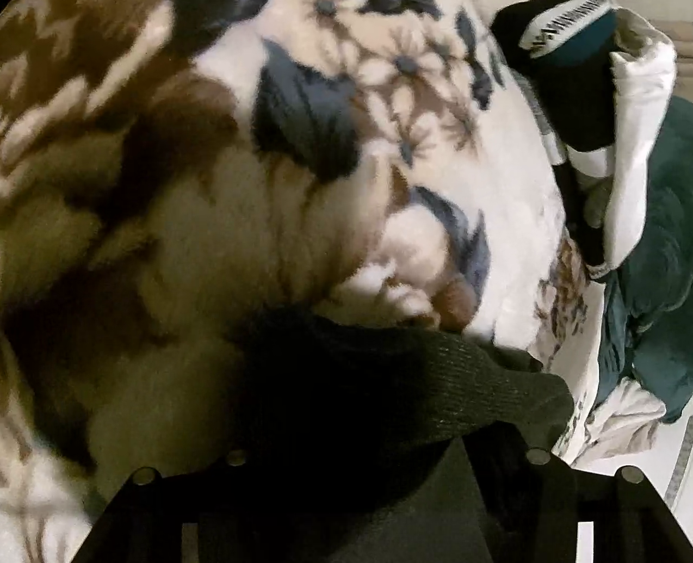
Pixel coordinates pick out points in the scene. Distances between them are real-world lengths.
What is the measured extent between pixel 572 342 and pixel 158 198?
1.316 feet

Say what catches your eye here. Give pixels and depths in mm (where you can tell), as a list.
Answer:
- dark teal garment (680, 261)
- black knitted garment (382, 391)
- floral blanket (218, 125): 83 mm

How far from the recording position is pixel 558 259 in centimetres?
25.7

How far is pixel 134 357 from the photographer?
0.260 ft

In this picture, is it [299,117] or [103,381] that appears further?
[299,117]

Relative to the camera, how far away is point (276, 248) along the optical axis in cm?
10.3

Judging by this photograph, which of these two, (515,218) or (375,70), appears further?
(515,218)

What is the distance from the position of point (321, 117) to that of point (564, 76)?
198mm

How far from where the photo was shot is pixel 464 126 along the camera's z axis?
15.0 cm

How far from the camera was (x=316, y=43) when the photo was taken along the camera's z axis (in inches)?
3.73

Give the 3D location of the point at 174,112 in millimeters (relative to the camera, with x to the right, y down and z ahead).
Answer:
(-48, -46, 75)

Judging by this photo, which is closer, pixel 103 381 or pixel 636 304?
pixel 103 381

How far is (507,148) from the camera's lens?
179 mm

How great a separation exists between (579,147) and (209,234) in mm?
276

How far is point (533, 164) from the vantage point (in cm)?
20.7

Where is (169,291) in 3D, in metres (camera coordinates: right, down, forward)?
(-0.050, 0.002, 0.084)

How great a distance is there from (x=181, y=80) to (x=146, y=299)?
61 millimetres

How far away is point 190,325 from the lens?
9.0cm
